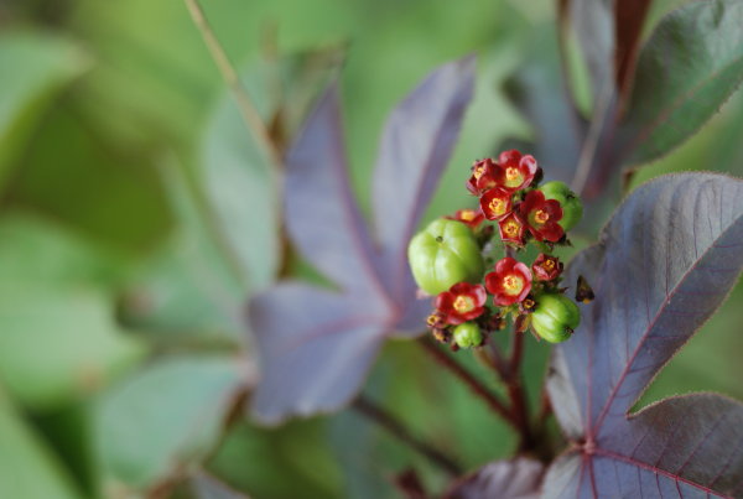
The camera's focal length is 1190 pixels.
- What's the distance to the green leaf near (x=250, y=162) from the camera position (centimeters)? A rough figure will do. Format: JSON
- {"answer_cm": 28}
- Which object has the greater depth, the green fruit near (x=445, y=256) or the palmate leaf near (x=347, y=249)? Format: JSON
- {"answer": "palmate leaf"}
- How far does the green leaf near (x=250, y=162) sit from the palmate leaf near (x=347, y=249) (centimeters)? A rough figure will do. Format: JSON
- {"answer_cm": 6}
